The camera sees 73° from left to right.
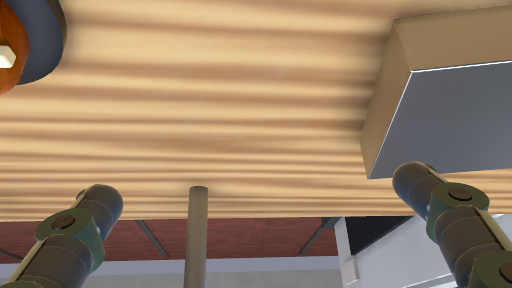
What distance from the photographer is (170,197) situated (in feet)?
1.781

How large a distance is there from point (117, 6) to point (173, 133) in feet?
0.542

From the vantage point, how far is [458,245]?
0.063 meters

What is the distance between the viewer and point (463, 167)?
359 millimetres

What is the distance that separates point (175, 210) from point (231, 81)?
360 millimetres

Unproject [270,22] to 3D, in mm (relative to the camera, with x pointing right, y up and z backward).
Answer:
(10, 87, -247)

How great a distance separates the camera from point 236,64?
284mm

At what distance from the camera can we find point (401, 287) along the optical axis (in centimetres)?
132.7

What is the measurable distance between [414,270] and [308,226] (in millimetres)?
2829

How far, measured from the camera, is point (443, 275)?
1.072m

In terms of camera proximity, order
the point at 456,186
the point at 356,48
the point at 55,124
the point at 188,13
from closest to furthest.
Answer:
the point at 456,186 < the point at 188,13 < the point at 356,48 < the point at 55,124

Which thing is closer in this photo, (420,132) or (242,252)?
(420,132)

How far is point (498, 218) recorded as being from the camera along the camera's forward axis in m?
0.848

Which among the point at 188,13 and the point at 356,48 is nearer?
the point at 188,13

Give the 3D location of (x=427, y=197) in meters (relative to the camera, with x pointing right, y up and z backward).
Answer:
(0.038, -0.012, -0.077)

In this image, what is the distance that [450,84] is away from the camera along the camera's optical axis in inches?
9.30

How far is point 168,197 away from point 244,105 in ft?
0.889

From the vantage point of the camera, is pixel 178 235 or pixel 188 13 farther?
pixel 178 235

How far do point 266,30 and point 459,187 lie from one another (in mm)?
204

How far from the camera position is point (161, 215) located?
61.9 centimetres

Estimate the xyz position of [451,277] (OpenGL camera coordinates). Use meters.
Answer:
(0.596, -0.407, -1.059)

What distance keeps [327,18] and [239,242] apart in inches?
179.12

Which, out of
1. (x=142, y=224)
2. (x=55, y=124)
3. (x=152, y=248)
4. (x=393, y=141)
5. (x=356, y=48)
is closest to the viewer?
(x=356, y=48)
